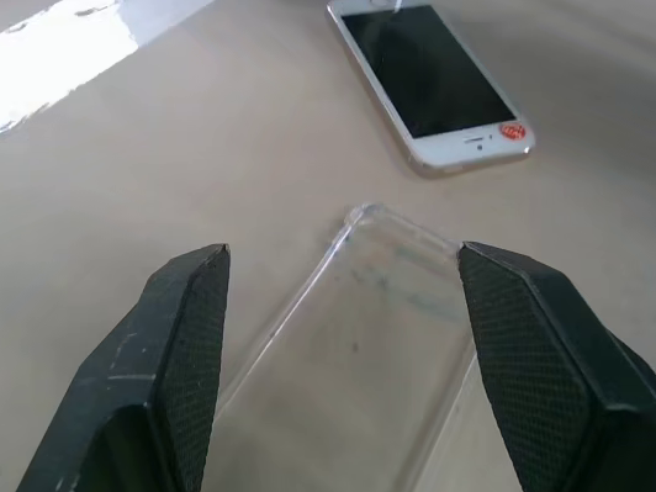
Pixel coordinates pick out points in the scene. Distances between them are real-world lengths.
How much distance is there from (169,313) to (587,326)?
5.8 cm

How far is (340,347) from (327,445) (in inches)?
1.11

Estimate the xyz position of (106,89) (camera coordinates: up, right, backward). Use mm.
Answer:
(66, -92, -197)

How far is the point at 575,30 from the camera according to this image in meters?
0.247

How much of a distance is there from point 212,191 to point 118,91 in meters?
0.071

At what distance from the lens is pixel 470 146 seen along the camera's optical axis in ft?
0.626

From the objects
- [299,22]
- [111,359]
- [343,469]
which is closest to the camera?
[111,359]

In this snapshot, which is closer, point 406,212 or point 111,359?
point 111,359

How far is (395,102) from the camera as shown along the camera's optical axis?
202 mm

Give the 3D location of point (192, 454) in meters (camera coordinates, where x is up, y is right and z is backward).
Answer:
(-0.030, -0.019, -0.069)

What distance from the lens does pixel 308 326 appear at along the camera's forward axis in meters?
0.143

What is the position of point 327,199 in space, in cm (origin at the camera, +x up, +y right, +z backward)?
(1.7, 0.0, -17.1)

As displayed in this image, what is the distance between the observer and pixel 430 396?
13.3cm

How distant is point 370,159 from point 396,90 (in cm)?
4.2

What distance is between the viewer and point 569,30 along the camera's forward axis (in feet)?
0.808

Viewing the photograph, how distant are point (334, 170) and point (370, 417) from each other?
89 mm

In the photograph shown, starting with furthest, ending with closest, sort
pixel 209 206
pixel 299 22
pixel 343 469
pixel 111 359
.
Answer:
pixel 299 22, pixel 209 206, pixel 343 469, pixel 111 359

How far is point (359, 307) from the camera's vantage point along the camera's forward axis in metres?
0.149

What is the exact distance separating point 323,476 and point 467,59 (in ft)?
0.622

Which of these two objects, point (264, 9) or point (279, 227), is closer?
point (279, 227)

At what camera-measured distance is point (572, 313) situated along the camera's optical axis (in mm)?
69

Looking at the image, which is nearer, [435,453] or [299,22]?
[435,453]

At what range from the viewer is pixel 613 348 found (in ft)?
0.210
